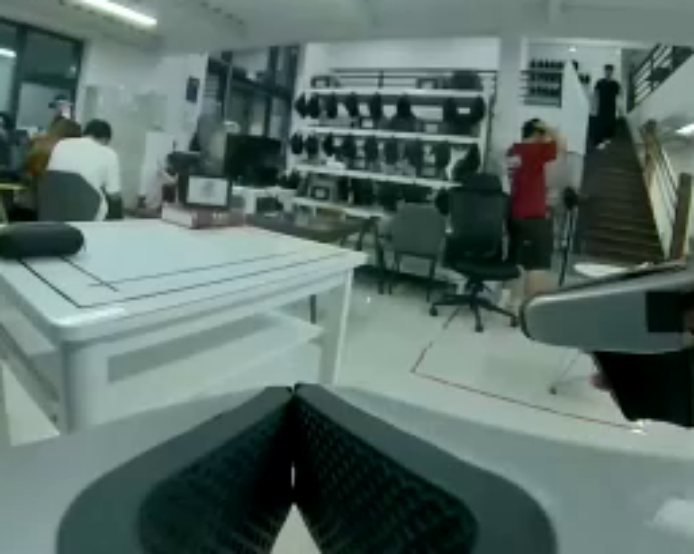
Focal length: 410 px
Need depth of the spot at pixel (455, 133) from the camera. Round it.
12 ft.

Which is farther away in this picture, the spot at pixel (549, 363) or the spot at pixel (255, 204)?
The spot at pixel (255, 204).

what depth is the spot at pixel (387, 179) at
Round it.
13 ft.

